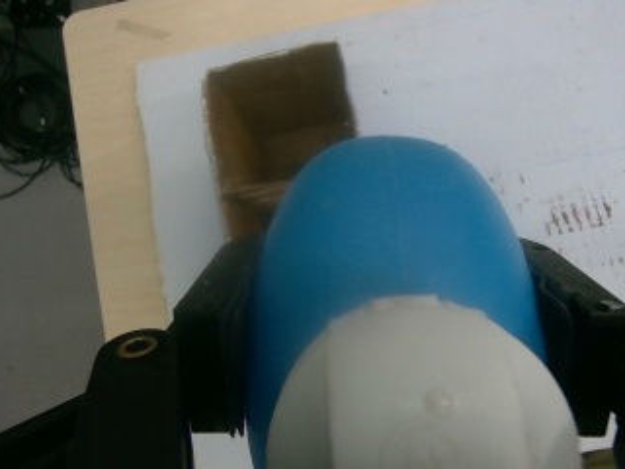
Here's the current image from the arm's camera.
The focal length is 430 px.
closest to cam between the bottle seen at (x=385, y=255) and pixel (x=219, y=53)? the bottle seen at (x=385, y=255)
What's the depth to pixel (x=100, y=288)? about 0.507m
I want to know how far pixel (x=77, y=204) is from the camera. about 1.223m
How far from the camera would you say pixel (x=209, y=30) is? about 0.509m
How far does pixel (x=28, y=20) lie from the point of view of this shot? about 1.214m
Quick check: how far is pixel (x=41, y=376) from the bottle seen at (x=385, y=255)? about 1.413m
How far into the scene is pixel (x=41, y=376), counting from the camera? about 1.206m
